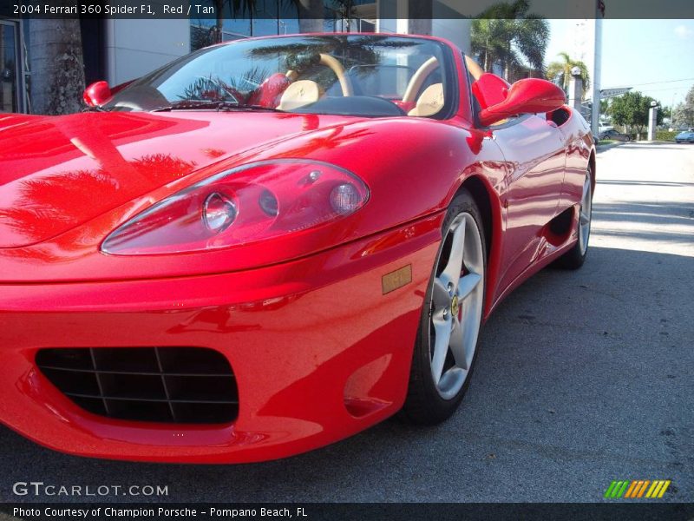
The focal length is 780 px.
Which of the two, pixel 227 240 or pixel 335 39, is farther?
pixel 335 39

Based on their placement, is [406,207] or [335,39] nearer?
[406,207]

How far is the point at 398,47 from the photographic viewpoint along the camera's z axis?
120 inches

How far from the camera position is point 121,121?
247 cm

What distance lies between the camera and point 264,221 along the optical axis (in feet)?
5.39

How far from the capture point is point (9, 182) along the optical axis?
1850 millimetres

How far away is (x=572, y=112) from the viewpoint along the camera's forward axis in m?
4.21

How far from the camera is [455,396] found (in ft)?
7.59

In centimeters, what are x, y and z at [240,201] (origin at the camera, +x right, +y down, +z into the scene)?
(-23, -13, 170)

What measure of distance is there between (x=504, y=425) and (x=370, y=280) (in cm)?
84

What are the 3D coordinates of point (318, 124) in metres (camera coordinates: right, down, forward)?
(-0.08, -0.40, 2.29)

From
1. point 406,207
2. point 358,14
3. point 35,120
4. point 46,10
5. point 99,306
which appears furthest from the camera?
point 358,14

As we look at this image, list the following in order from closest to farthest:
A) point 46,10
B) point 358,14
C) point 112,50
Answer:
point 46,10, point 112,50, point 358,14

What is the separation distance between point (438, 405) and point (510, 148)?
3.51 ft

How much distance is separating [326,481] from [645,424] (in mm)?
1033

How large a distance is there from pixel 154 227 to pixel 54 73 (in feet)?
19.6

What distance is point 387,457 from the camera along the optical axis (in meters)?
2.06

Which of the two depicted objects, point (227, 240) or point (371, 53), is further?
point (371, 53)

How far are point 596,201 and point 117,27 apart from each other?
828 cm

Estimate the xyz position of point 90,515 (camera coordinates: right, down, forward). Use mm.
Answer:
(-570, 566, 1732)

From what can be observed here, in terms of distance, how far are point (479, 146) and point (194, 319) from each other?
1.25 meters

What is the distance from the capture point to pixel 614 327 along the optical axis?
3.42 m

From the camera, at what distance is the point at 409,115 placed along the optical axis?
8.66ft
